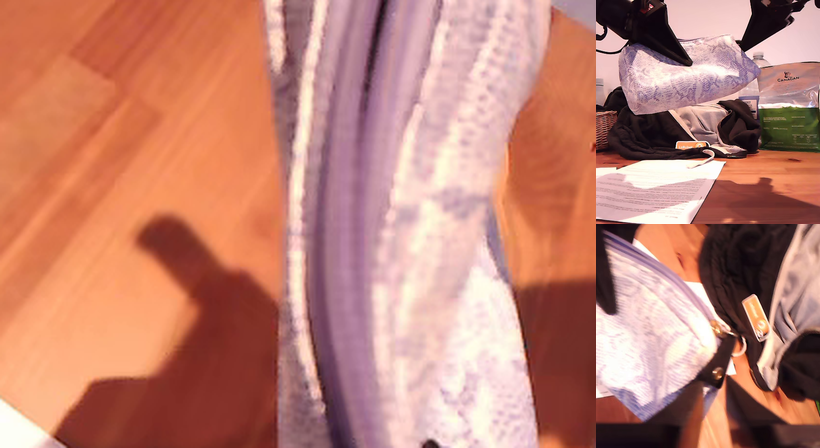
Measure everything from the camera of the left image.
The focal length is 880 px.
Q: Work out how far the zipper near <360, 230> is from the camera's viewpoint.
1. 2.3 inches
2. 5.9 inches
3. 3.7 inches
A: 3.
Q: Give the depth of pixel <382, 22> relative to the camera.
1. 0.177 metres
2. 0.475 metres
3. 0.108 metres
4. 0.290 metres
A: 3.
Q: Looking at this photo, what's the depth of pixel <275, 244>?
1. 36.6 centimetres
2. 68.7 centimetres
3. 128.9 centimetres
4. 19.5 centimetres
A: 1.
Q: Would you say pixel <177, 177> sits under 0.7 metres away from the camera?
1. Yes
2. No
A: 1.
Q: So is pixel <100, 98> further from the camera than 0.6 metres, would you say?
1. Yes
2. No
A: 2.
